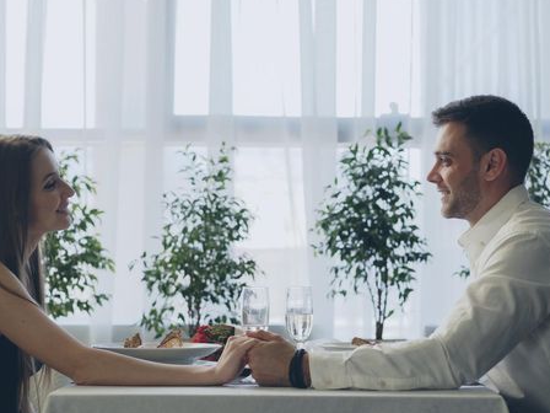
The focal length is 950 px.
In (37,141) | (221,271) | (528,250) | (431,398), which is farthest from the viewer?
(221,271)

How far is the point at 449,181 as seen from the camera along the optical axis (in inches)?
85.3

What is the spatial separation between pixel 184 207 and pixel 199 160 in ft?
1.55

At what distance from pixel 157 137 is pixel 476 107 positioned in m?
2.47

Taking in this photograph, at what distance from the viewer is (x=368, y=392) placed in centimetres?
144

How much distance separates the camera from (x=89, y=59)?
4.43 meters

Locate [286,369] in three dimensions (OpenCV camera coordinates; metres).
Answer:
(0.02, 0.27, 1.55)

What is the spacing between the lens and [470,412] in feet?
4.55

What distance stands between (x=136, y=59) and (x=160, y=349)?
2900 mm

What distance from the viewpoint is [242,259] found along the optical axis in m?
4.02

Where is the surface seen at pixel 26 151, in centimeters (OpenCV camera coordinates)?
(-54, -12, 208)

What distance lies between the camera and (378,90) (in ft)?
14.7

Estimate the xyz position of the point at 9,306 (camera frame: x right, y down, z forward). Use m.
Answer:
(-0.50, 0.19, 1.79)

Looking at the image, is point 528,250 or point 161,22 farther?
point 161,22

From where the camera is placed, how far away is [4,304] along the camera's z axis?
1.80 meters

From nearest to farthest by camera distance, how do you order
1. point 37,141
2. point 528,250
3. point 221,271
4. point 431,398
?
point 431,398 → point 528,250 → point 37,141 → point 221,271

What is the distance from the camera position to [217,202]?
3986 mm

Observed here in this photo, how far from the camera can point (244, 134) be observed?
14.6 feet

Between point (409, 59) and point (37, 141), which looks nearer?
point (37, 141)

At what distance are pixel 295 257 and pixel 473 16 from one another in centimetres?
142

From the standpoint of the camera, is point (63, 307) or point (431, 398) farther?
point (63, 307)

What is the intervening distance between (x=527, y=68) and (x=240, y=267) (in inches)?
66.9

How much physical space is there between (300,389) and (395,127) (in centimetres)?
299
